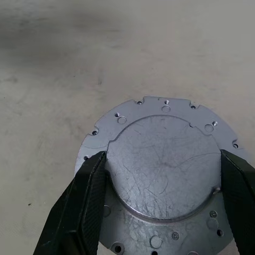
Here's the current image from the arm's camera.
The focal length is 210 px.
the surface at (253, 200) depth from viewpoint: 2.6 inches
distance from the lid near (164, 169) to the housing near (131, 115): 1.4 inches
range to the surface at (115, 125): 4.3 inches
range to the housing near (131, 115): 4.4 inches
